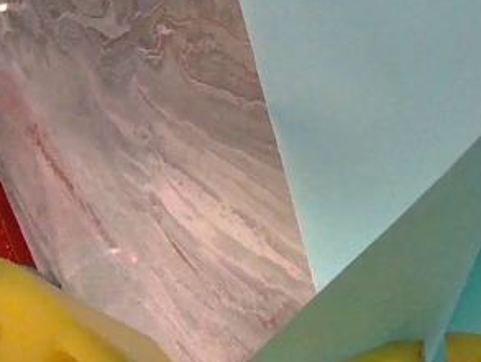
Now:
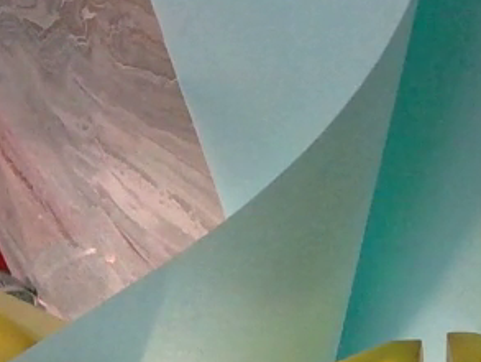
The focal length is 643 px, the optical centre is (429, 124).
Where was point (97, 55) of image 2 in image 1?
[168, 69]
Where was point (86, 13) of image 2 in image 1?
[161, 29]
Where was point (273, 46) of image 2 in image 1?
[373, 82]
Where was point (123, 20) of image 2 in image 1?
[204, 40]
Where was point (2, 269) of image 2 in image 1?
[29, 263]
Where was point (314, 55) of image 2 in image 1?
[418, 95]
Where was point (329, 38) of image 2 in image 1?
[437, 81]
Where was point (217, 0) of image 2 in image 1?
[315, 33]
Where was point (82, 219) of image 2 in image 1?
[127, 223]
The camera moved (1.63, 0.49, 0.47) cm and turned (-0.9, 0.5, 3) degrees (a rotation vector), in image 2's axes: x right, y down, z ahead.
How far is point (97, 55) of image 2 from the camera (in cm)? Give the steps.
Same point in image 1: (168, 69)
Lens distortion: small
Corrected for the turn = (168, 69) rotated by (0.9, -0.5, -3) degrees = (158, 73)
Shift in x = 158 − 97 = 61 px
Pixels from centre = 158 − 429 = -271 px
Depth = (focal length × move right − pixels from centre × move ahead) ÷ shift = (643 × 1.63 − (-271) × 0.47) ÷ 61 = (1048.09 − (-127.37)) ÷ 61 = 1175.46 ÷ 61 = 19.3 cm
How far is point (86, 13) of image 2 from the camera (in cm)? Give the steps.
Same point in image 1: (161, 29)
Lens distortion: small
Corrected for the turn = (161, 29) rotated by (0.9, -0.5, -3) degrees = (149, 33)
Shift in x = 149 − 86 = 63 px
Pixels from centre = 149 − 429 = -280 px
Depth = (focal length × move right − pixels from centre × move ahead) ÷ shift = (643 × 1.63 − (-280) × 0.47) ÷ 63 = (1048.09 − (-131.6)) ÷ 63 = 1179.69 ÷ 63 = 18.7 cm
